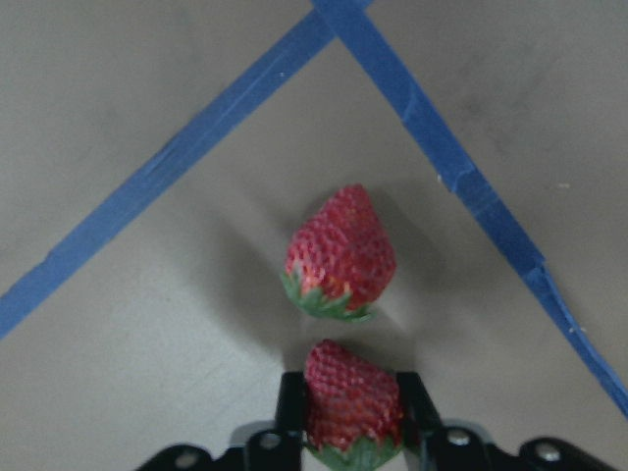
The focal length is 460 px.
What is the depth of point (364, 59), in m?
0.134
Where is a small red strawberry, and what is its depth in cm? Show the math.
Pixel: (340, 265)
Edges: (299, 306), (381, 226)
Size in pixels = sqrt((381 - 299)**2 + (306 - 226)**2) = 115 px
Actual size ~ 3.2 cm
Depth = focal length * actual size / size in pixels = 460 * 3.2 / 115 = 12.8 cm
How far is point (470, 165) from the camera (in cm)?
14.2
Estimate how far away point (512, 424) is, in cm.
16.2
